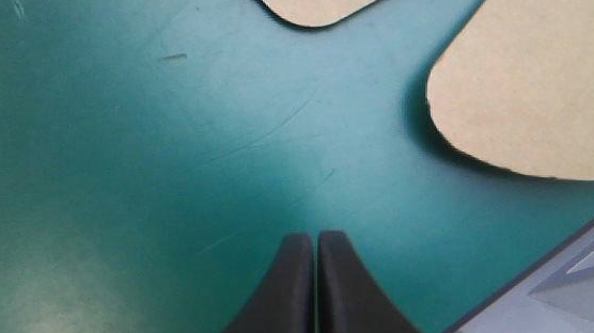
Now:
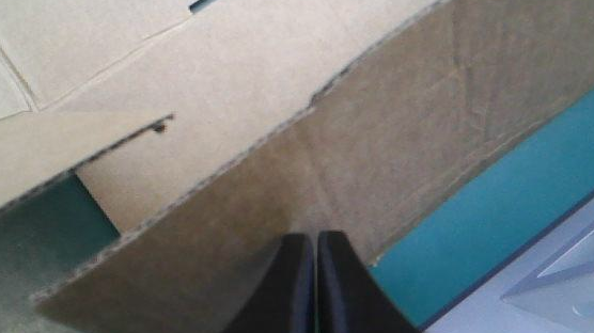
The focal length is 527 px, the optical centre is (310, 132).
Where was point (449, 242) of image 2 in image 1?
[480, 240]
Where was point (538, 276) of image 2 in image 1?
[567, 273]
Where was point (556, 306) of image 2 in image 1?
[586, 303]
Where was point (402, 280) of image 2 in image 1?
[432, 278]
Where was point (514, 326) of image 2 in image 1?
[542, 322]
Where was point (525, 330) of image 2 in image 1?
[553, 327]
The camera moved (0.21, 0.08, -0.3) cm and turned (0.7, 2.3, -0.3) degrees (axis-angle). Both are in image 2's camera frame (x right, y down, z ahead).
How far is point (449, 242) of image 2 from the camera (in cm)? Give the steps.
Match in image 1: (480, 240)
Lens distortion: small
With the camera's turn undone = (480, 240) rotated by (-0.7, -2.3, 0.3) degrees = (457, 246)
Disparity in x = 457 - 449 = 8 px, too small to triangulate
Estimated depth ≈ 18.6 cm
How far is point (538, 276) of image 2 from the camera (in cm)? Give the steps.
Match in image 1: (567, 273)
Lens distortion: small
With the camera's turn undone = (567, 273) rotated by (-0.7, -2.3, 0.3) degrees = (541, 279)
Disparity in x = 541 - 538 = 3 px, too small to triangulate
Estimated depth ≈ 46.7 cm
